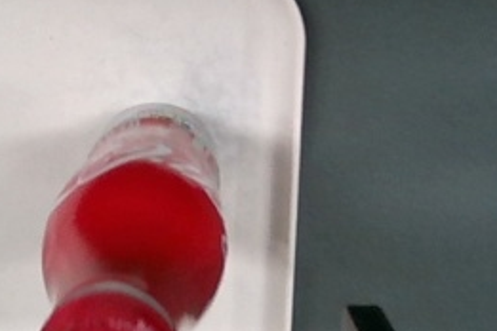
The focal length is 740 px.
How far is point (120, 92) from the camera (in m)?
0.31
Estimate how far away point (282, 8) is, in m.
0.30
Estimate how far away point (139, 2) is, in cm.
30.5
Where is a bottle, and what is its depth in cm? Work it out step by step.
Location: (138, 244)
Edge pixels: (44, 272), (212, 296)
Size in pixels = sqrt((212 - 44)**2 + (296 - 272)**2) = 170 px
Real size ~ 4.2 cm
Depth = focal length * real size / size in pixels = 740 * 4.2 / 170 = 18.3 cm
